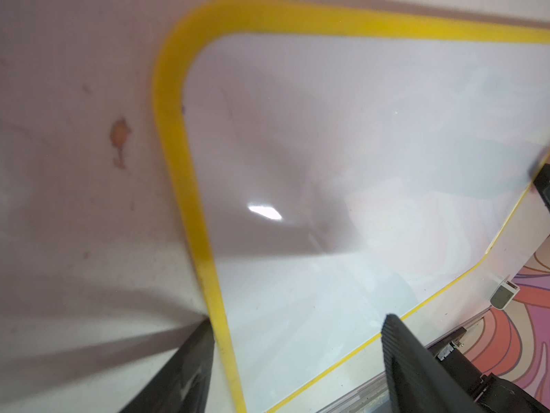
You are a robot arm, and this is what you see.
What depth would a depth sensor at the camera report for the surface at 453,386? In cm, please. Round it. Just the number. 6
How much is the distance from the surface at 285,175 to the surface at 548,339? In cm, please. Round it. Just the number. 83
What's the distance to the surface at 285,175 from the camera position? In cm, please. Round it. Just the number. 7
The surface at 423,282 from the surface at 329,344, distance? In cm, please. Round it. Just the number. 10
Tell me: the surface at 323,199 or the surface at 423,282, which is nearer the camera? surface at 323,199
